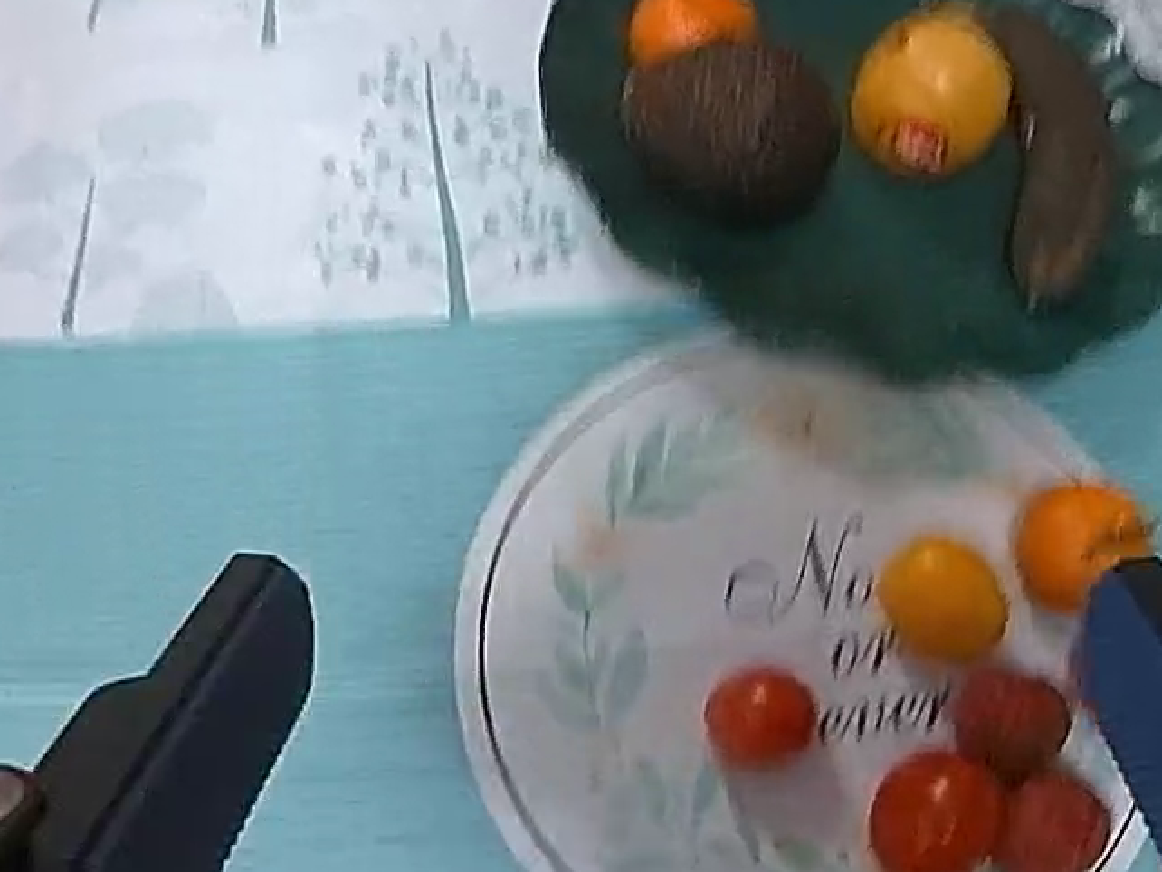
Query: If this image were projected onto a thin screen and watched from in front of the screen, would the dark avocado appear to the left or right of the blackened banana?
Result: left
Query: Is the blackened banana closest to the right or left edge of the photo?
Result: right
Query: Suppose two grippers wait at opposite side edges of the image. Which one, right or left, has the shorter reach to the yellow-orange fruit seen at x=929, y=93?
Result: right
